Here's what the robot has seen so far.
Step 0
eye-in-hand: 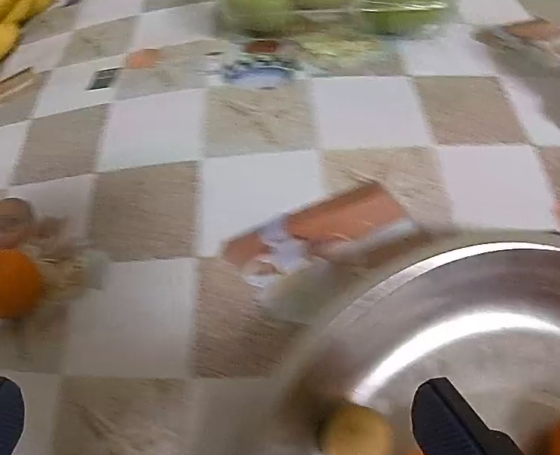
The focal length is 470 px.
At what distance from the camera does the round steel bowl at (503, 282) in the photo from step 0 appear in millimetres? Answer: around 188 mm
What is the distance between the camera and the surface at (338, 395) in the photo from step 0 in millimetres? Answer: around 177 mm
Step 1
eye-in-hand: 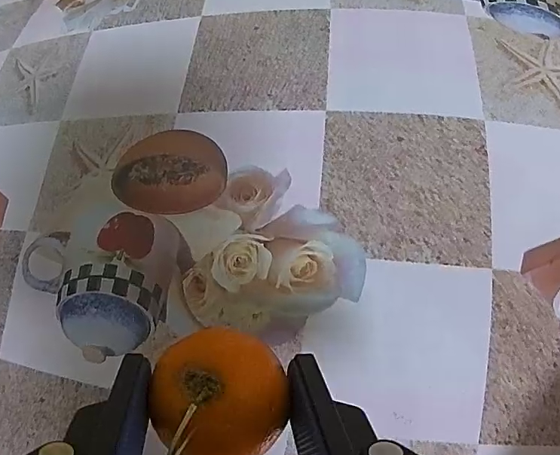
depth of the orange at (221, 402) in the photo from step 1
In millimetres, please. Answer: around 96 mm
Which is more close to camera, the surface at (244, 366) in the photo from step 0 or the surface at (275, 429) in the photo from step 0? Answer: the surface at (275, 429) in the photo from step 0
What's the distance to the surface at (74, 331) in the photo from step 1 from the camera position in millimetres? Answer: around 174 mm
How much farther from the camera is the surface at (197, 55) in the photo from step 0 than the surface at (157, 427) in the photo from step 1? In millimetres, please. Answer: 218 mm
